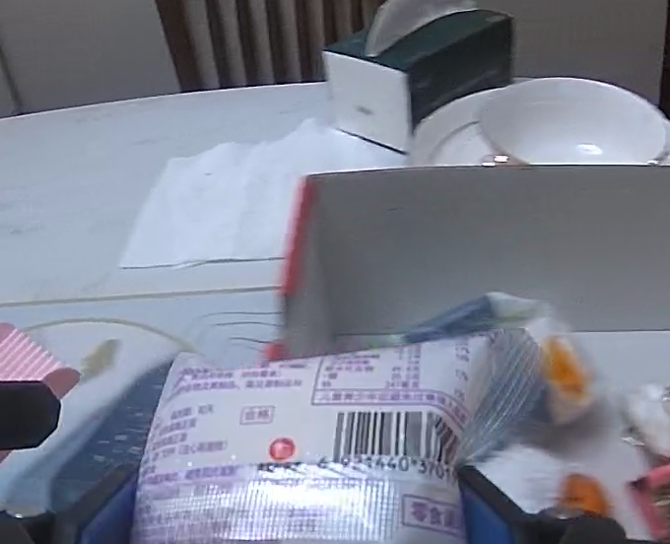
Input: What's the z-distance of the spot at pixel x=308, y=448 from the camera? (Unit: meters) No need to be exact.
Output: Depth: 0.11 meters.
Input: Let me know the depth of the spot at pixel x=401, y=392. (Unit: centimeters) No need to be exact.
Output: I'd say 12 centimeters.
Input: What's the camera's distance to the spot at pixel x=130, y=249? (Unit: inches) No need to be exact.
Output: Approximately 20 inches.
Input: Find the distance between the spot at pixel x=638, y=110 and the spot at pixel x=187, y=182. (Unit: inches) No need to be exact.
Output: My estimate is 13 inches.
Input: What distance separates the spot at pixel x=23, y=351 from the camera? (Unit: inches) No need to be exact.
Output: About 8 inches.
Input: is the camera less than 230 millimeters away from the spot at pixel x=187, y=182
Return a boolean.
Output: false
